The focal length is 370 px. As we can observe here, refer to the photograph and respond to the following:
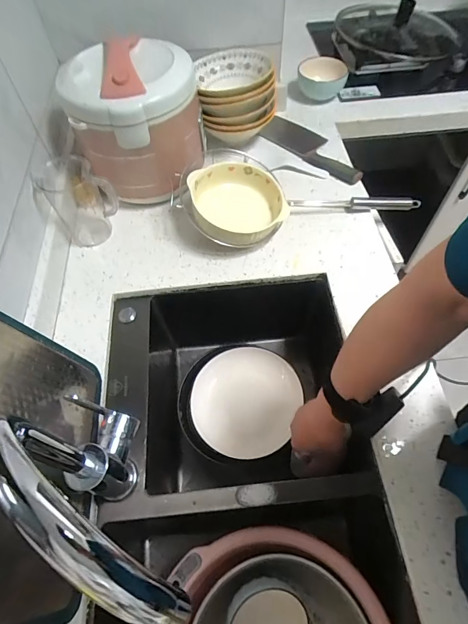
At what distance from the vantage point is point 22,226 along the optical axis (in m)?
0.618

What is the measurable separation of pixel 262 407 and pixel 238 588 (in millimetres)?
259

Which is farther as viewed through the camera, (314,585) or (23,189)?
(23,189)

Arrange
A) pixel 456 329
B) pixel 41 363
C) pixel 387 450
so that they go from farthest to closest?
pixel 387 450 → pixel 41 363 → pixel 456 329

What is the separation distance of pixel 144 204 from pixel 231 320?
28.9 cm

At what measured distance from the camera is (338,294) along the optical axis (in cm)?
61.7

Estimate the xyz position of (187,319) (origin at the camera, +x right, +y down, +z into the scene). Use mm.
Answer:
(-94, 16, 762)

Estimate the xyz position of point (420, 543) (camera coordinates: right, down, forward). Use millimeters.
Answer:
(217, 269, 435)

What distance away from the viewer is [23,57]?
0.761 m

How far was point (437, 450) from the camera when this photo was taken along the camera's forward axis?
485 millimetres

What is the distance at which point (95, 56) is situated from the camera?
2.055ft

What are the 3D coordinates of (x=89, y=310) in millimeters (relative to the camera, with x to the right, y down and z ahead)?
(-240, -2, 624)

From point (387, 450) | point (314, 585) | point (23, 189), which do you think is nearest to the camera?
point (387, 450)

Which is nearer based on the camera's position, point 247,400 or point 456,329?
point 456,329

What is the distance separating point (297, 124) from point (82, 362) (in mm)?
722

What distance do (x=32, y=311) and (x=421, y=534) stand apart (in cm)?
59.1

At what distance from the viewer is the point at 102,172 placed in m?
0.675

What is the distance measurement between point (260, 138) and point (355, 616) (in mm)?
860

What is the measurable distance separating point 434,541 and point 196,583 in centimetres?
30.4

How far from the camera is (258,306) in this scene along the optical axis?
2.530 feet

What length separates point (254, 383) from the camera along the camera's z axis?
2.121 feet

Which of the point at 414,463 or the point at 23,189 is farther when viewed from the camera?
the point at 23,189

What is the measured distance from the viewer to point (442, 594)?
411 millimetres
